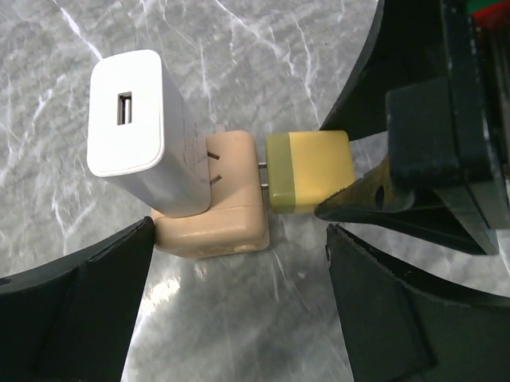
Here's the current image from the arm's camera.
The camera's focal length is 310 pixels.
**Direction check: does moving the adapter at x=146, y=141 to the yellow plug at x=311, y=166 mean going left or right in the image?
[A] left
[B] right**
[B]

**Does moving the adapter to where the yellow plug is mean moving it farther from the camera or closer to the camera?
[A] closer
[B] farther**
[B]

